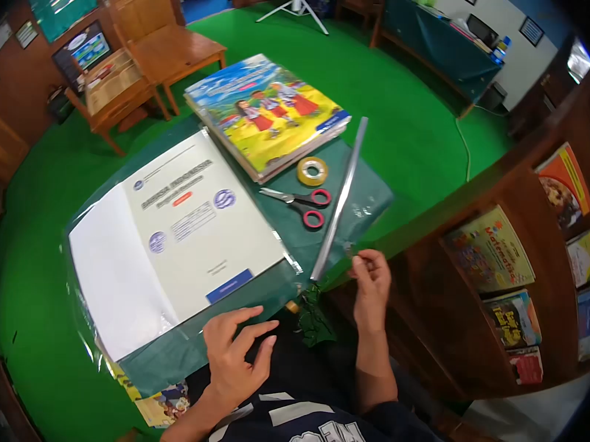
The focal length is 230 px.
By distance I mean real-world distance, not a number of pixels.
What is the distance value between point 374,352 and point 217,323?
24.9cm

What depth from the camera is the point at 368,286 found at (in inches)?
12.52

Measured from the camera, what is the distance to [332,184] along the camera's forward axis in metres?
0.376

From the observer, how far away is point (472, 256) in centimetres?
42.3

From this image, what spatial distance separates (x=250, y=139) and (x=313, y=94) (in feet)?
0.533

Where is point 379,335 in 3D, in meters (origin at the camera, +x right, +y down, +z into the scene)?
(0.134, 0.177, 0.304)

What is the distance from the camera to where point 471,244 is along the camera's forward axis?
40.9 centimetres

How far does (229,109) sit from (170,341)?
0.420 m

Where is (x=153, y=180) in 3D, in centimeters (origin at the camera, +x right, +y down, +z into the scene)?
(-25.8, -7.6, 35.2)

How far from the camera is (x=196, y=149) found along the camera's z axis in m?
0.377

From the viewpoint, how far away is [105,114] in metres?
0.804

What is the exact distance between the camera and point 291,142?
14.04 inches

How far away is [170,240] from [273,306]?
19.3 cm

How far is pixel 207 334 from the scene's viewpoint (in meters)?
0.254

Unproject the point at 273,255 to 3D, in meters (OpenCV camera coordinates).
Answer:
(-0.032, 0.052, 0.334)

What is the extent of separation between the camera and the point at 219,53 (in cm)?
104.3

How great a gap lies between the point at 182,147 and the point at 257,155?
163 mm
